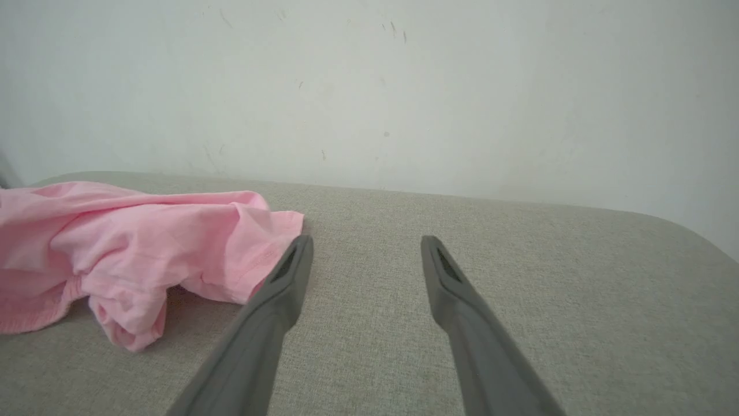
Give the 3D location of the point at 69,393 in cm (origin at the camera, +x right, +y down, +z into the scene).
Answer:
(-19.0, 10.4, 16.6)

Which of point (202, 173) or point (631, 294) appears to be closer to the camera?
point (631, 294)

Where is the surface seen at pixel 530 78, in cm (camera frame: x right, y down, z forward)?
(25.0, -23.5, 43.8)

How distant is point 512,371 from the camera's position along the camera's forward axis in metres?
0.063

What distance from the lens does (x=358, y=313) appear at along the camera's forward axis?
223 mm

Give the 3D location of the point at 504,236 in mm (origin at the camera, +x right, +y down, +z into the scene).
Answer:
(156, 8, 329)

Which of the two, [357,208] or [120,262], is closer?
[120,262]

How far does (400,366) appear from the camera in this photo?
0.624 feet

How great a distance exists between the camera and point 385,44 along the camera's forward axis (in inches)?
17.76

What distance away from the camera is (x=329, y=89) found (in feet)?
1.651

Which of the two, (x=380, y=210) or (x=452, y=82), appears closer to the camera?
(x=380, y=210)

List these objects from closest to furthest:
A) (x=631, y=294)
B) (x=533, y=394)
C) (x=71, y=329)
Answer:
(x=533, y=394), (x=71, y=329), (x=631, y=294)

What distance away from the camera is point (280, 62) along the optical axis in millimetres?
494

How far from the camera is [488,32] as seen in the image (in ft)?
1.366

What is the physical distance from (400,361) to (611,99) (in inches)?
20.37

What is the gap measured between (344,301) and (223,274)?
94mm

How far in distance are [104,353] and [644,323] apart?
41.0 cm

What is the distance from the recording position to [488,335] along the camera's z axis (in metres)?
0.073

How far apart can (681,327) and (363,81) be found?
1.656 feet

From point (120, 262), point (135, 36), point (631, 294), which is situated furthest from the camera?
point (135, 36)

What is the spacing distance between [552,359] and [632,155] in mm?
467

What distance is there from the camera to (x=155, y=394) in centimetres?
16.8

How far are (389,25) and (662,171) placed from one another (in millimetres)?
520
